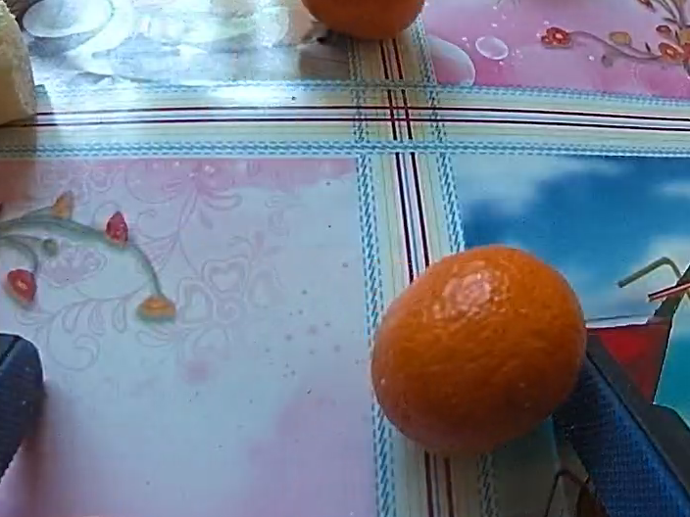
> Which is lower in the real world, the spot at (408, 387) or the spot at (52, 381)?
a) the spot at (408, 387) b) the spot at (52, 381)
b
